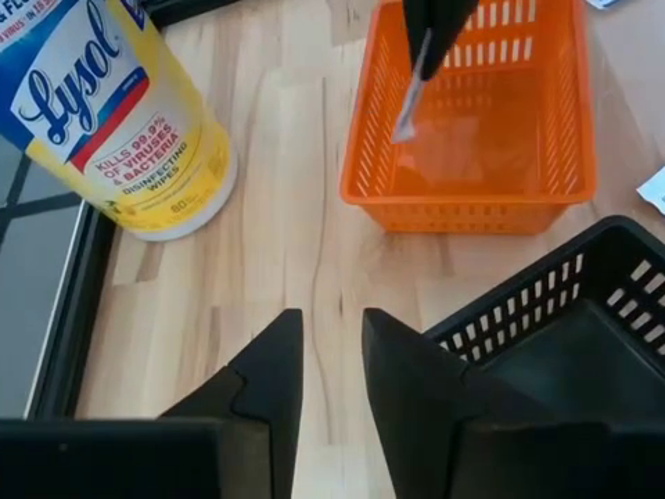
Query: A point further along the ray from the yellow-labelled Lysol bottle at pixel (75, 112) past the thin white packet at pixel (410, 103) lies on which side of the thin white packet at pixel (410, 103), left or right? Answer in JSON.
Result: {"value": "right"}
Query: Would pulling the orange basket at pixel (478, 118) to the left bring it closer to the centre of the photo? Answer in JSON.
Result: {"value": "yes"}
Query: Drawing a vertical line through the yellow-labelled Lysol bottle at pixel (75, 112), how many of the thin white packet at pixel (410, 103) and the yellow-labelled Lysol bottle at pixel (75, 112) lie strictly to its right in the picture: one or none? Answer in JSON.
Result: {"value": "one"}
